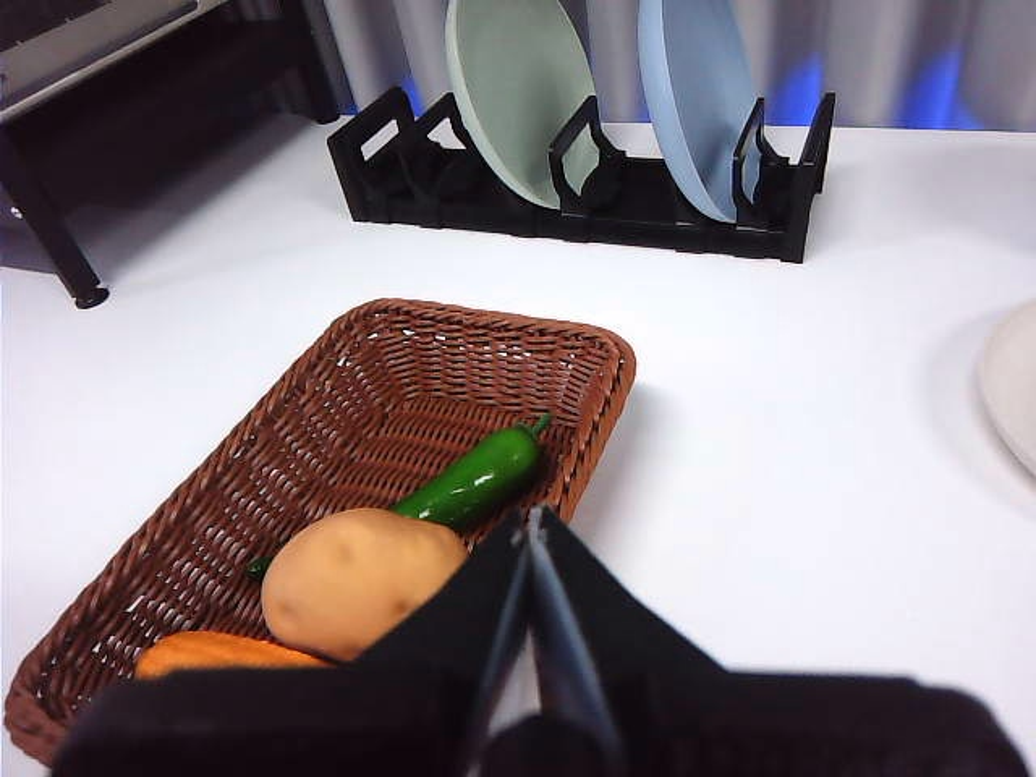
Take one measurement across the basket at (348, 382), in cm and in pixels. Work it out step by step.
Real span ≈ 28.9 cm
Edge pixels: (82, 591), (622, 339)
Span in the image = sqrt((622 - 82)^2 + (591 - 339)^2) = 596 px
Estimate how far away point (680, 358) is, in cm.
49.0
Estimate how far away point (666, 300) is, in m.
0.541
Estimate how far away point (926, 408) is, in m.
0.428
